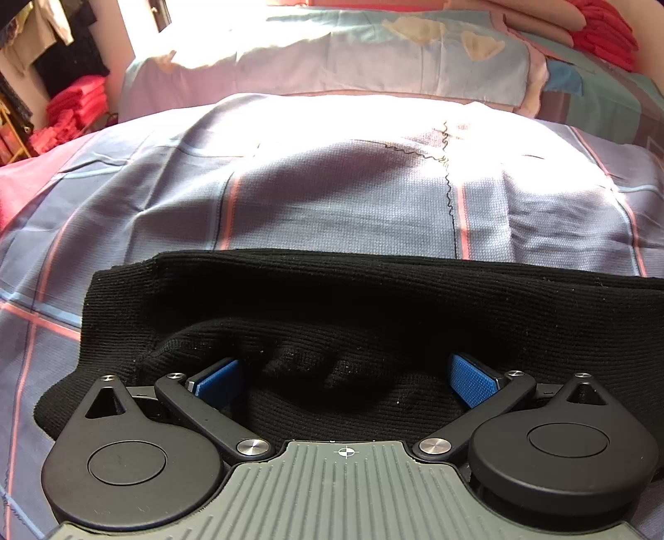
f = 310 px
Comparing the surface at (195,55) with the surface at (179,200), the nearer to the camera is the surface at (179,200).
Looking through the camera, the surface at (477,303) is about 131 mm away.
Of the surface at (450,34) and the surface at (484,194), the one nearer the lens is the surface at (484,194).
From the viewpoint of this photo, the surface at (143,372) is 120 mm away.
The surface at (248,197) appears at a camera distance of 189 mm.
